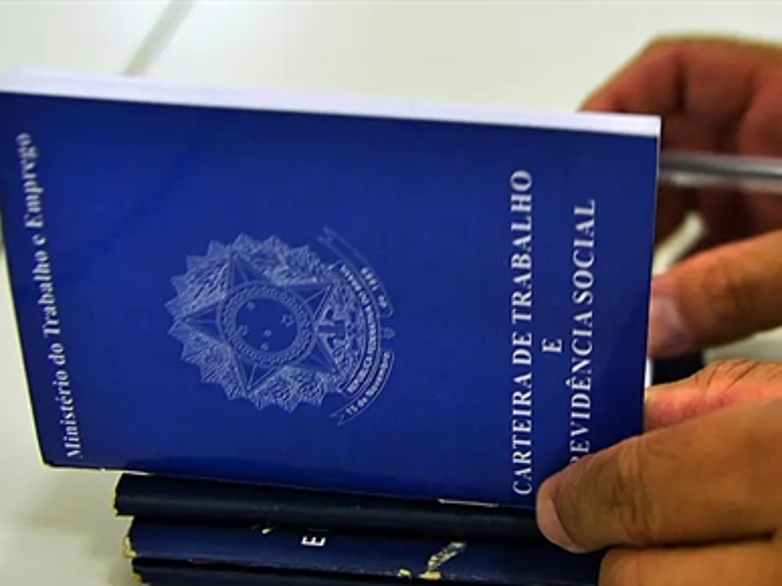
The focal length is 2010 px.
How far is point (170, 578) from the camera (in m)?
0.441
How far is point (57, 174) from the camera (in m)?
0.389
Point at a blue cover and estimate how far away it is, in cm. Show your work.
Location: (324, 294)
Edge pixels: (9, 263), (645, 324)
Size in the image = √((645 − 9)² + (324 − 263)²) = 639 px
True size ≈ 12.6 cm
Distance from the camera = focal length × true size ÷ size in the image = 2010 × 12.6 ÷ 639 = 39.6 cm
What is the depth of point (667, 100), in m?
0.579
